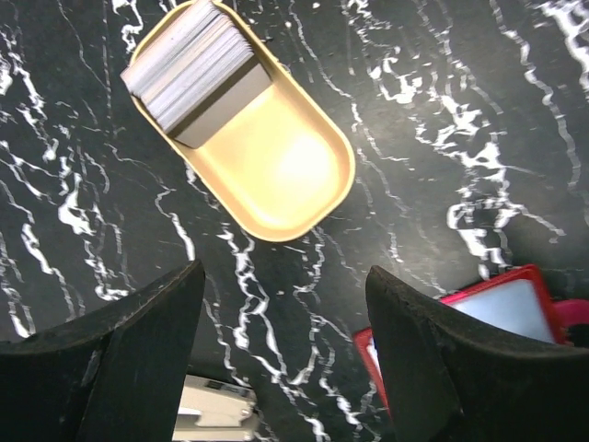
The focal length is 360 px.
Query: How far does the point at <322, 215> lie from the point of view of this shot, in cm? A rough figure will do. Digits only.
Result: 27
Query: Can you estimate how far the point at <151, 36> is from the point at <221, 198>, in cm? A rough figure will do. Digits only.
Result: 13
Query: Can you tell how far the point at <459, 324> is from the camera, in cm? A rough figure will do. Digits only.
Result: 8
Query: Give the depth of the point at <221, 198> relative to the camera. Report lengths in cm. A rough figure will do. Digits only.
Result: 28
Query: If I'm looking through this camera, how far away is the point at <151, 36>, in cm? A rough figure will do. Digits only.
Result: 27
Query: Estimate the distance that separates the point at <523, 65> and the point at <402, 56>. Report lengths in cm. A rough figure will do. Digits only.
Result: 9
